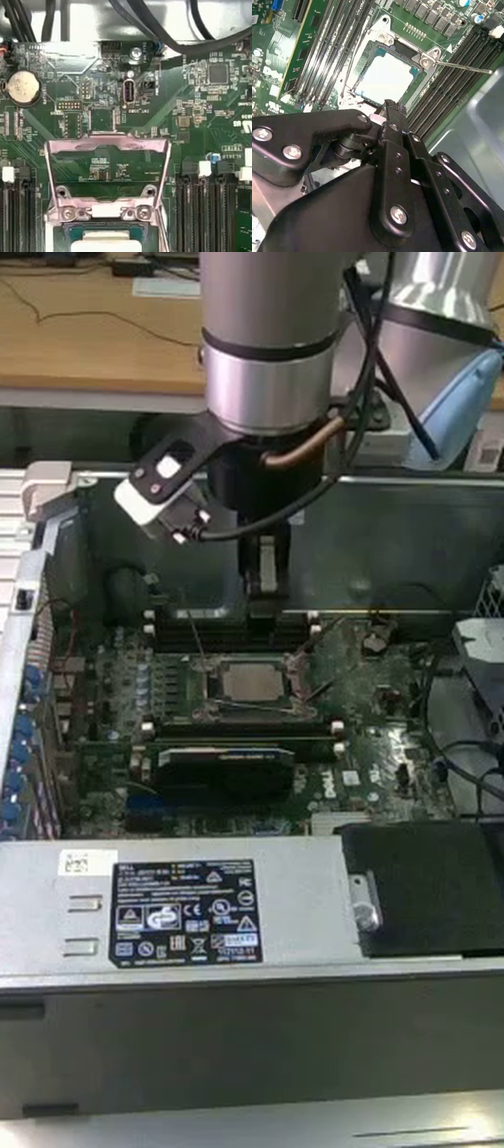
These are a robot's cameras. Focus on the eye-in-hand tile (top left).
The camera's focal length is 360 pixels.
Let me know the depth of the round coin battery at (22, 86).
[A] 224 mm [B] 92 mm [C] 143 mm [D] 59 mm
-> [A]
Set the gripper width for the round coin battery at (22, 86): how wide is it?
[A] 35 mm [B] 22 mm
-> [B]
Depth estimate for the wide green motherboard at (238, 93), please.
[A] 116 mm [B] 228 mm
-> [B]
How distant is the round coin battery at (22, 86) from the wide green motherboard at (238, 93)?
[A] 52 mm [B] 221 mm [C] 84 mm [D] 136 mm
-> [D]
